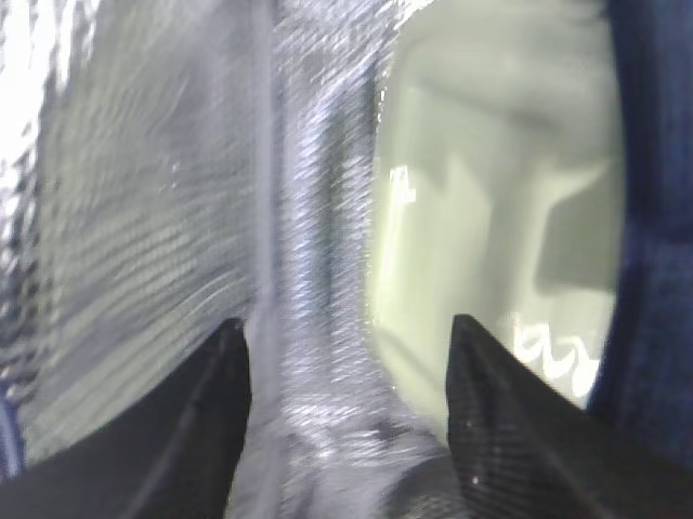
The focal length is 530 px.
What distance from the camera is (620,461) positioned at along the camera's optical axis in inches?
2.64

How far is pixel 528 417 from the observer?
0.257 ft

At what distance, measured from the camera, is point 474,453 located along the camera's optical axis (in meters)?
0.097

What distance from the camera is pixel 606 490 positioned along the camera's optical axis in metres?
0.060

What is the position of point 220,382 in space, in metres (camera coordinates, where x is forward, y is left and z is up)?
(0.094, 0.023, -0.025)

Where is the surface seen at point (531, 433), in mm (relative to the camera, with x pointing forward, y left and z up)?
(74, -25, -27)

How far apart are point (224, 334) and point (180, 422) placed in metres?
0.031

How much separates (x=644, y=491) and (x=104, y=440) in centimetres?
6.7

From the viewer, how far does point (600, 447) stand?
71 mm

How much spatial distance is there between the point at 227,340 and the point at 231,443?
2.0 cm

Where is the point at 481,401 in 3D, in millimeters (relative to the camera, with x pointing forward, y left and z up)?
(92, -23, -28)

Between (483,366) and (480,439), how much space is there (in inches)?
0.50

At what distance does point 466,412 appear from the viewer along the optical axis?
101 millimetres

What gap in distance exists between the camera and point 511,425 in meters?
0.078

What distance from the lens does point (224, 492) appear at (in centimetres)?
10.0

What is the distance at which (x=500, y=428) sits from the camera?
0.272ft
